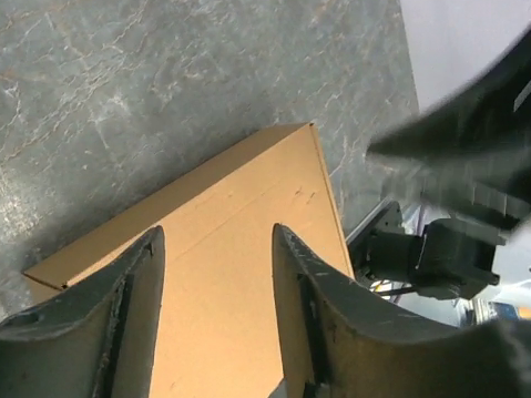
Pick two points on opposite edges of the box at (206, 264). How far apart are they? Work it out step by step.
Real size ≈ 18.6 cm
Edge pixels: (161, 189), (277, 382)
Size in the image = sqrt((277 - 161)^2 + (382 - 189)^2) = 225 px
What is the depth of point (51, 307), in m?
0.080
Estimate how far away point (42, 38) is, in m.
0.287
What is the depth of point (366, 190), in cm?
58.9
